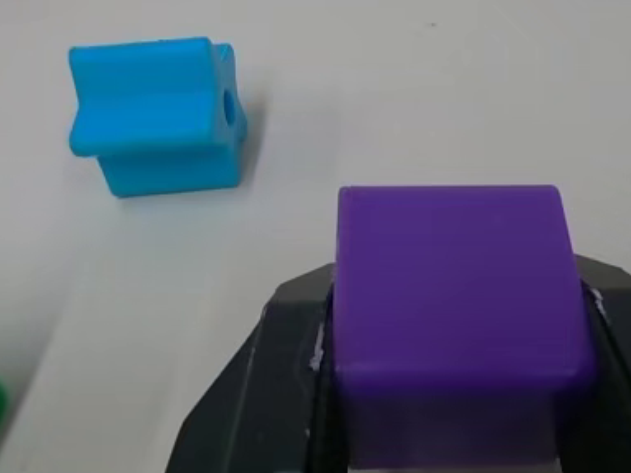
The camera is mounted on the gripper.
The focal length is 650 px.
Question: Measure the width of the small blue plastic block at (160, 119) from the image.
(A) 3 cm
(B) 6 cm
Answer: (A)

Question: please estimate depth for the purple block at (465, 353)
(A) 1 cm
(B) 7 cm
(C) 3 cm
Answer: (B)

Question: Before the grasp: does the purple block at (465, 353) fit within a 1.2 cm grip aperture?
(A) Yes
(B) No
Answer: (B)

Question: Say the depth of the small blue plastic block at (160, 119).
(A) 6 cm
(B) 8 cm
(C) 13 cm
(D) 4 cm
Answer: (C)

